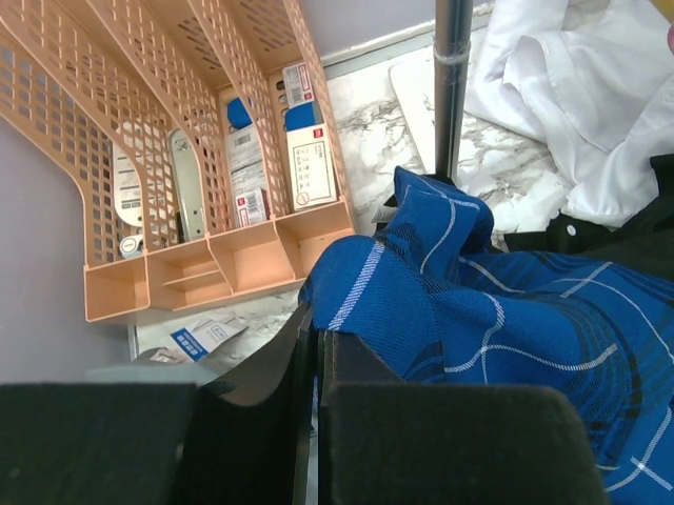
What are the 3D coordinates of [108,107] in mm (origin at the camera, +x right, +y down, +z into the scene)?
(-269, -174, 474)

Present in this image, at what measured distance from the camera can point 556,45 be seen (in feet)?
1.51

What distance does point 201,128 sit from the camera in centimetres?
52.4

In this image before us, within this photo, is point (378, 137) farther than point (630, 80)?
Yes

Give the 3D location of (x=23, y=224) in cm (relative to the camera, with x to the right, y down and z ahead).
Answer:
(-35.4, -3.7, 45.5)

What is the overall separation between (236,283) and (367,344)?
432 mm

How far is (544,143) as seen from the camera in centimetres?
49.8

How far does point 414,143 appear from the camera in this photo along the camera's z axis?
0.53 meters

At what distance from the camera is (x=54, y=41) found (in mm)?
412

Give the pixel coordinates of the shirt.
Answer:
[506,316]

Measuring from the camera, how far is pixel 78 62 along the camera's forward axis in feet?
1.45

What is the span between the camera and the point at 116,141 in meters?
0.47

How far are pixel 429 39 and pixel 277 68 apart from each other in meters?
0.22

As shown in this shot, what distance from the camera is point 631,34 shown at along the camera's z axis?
489 millimetres

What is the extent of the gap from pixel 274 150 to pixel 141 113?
7.37 inches

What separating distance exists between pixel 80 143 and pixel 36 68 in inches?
3.63

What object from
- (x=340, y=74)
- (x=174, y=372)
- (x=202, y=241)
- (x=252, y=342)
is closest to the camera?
(x=174, y=372)

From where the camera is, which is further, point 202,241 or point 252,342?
point 252,342
